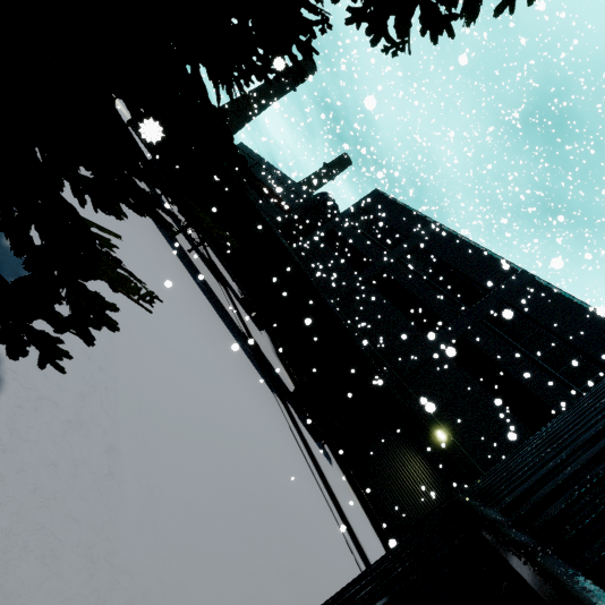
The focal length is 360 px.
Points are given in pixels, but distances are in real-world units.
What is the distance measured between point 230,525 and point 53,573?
10.6 ft

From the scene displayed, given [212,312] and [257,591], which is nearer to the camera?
[257,591]

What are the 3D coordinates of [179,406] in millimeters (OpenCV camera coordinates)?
(-2217, 1889, 6729)

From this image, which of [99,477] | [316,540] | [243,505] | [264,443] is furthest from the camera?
[264,443]

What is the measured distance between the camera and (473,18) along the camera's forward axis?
152 cm

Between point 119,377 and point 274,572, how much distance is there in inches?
155

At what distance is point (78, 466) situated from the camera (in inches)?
145

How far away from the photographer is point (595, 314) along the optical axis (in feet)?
58.4

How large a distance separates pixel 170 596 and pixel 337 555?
6.56 m

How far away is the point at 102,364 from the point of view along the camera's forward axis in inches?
209

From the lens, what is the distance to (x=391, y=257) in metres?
26.5

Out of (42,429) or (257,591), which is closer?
(42,429)

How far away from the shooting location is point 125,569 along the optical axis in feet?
11.1

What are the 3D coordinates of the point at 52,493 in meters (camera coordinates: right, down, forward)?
(-2.12, 1.63, 3.22)

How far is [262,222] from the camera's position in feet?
52.4

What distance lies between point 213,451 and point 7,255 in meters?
4.39

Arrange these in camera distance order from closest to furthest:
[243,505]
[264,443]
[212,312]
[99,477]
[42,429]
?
[42,429], [99,477], [243,505], [264,443], [212,312]

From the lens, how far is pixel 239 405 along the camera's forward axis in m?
9.96

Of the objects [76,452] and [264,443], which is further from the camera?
[264,443]

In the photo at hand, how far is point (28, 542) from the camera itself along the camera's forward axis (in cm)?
279

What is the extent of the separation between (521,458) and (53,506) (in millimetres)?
3740

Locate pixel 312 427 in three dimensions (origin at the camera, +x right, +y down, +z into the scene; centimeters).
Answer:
(43, 510, 1473)

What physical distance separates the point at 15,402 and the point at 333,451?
17.7 metres
